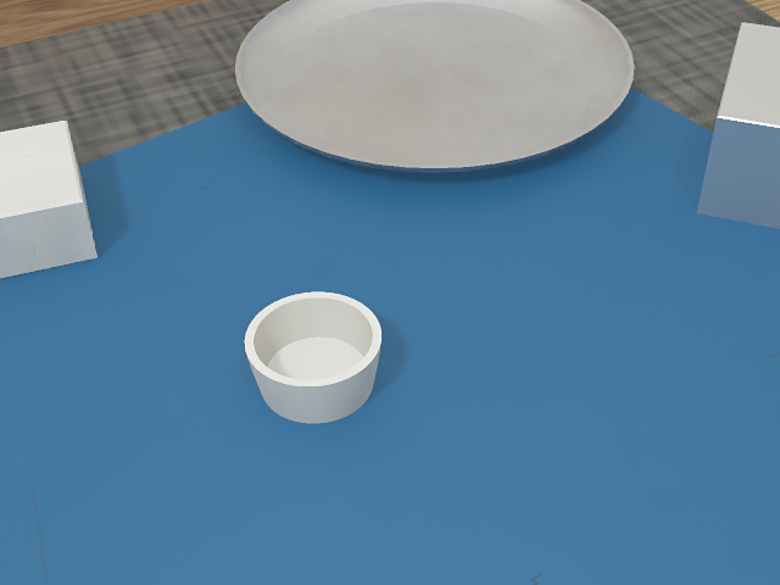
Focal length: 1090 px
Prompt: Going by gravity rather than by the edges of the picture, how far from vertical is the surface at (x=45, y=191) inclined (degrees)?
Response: 90°

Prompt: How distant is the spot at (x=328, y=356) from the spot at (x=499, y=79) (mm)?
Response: 160 millimeters

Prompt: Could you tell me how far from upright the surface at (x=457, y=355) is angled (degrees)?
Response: 90°

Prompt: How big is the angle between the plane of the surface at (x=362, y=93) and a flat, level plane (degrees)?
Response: 0°

